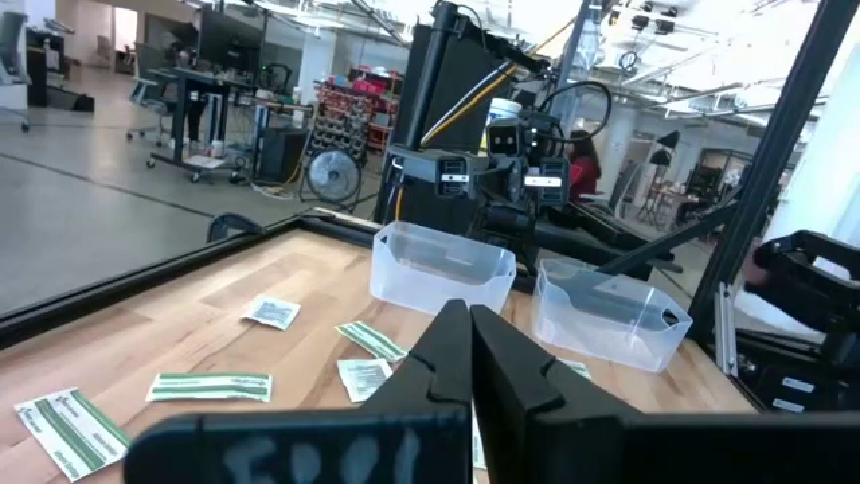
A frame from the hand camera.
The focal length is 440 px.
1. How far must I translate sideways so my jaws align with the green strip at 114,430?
Left by 8.1 inches
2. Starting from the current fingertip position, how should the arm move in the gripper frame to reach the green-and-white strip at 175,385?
Left by 7.6 inches, down by 5.6 inches and forward by 6.1 inches
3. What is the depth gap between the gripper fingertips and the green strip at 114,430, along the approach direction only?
4.4 inches
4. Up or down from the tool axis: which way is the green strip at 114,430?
Down
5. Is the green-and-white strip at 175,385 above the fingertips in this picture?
No
